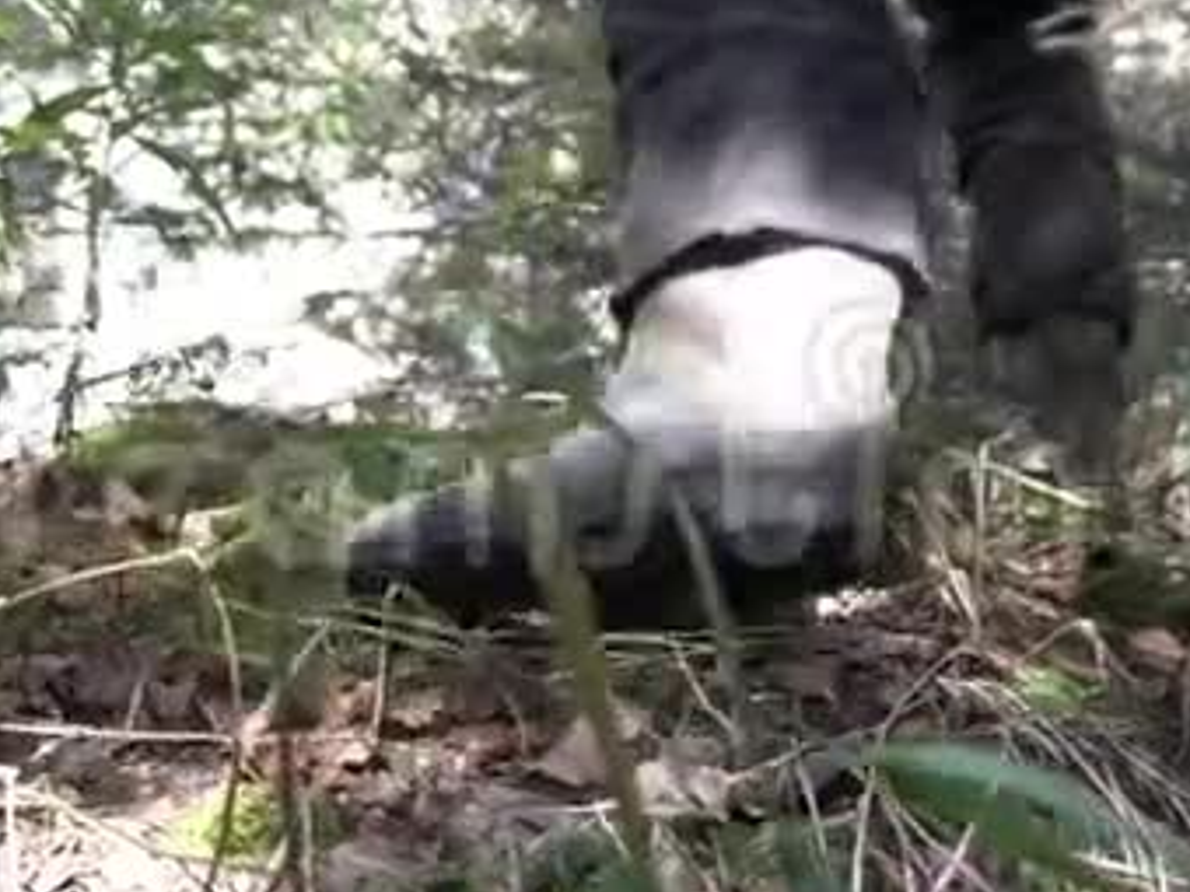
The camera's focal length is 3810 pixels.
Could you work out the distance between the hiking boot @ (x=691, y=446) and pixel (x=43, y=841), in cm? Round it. 38
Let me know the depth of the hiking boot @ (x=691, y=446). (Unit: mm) 1916
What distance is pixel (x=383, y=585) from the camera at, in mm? 1985
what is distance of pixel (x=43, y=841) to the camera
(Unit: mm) 1817
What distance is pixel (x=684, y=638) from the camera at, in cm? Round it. 198
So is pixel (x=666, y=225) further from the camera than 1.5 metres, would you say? yes
